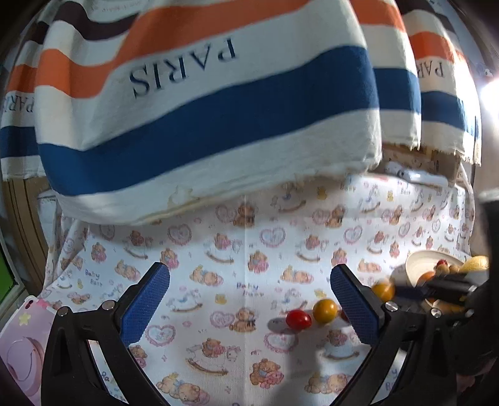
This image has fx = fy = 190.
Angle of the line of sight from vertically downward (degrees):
72 degrees
